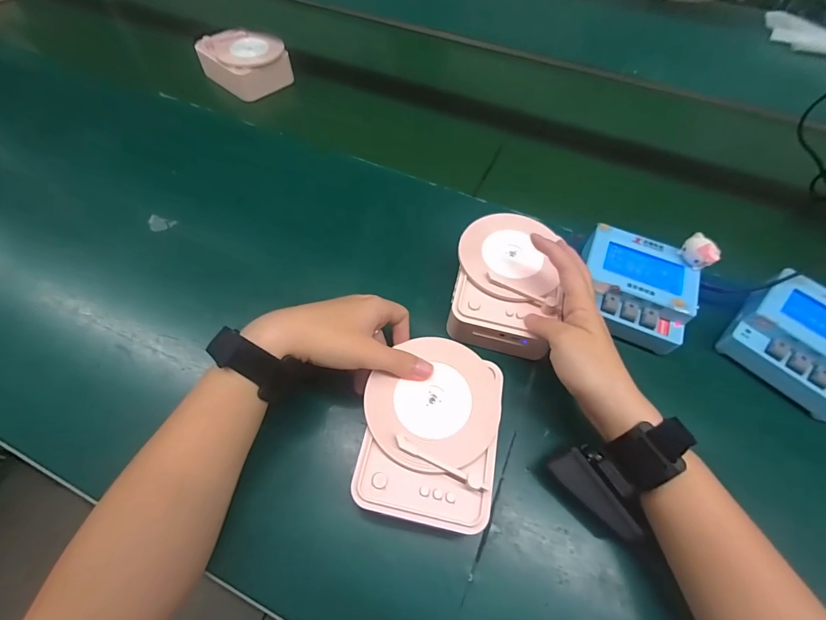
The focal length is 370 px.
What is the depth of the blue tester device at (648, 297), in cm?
36.7
